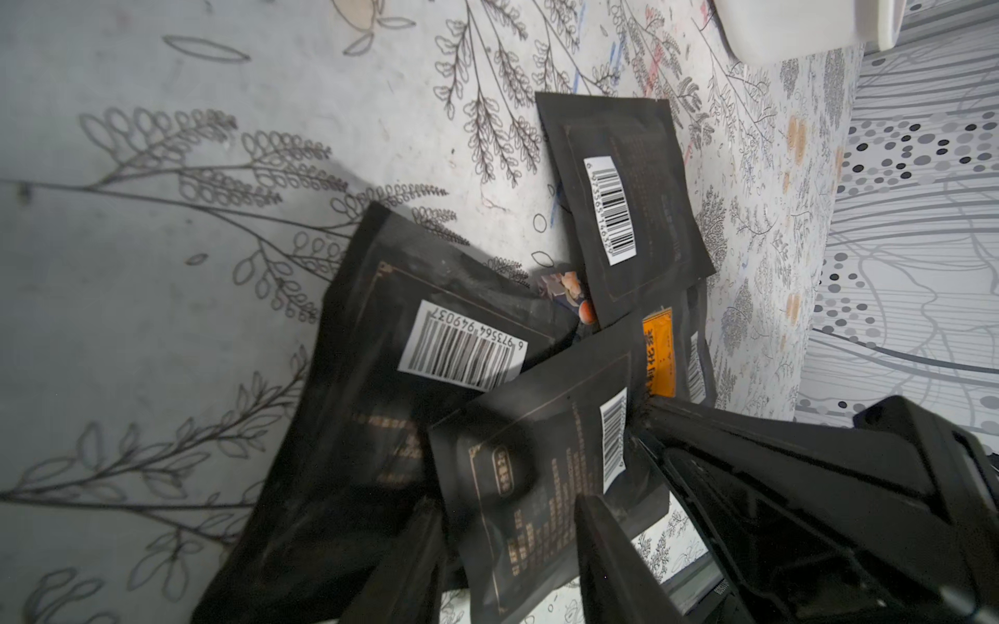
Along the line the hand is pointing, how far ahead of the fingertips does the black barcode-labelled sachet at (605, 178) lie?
around 7 cm

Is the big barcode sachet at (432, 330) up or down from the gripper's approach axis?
up

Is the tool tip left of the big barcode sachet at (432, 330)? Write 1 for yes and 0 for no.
0

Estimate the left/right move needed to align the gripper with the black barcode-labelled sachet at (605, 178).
4 cm to the right

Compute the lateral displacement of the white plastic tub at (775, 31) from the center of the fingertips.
13 cm to the right

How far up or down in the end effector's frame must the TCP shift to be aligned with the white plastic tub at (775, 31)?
13 cm up

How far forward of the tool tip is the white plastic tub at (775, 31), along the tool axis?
around 15 cm

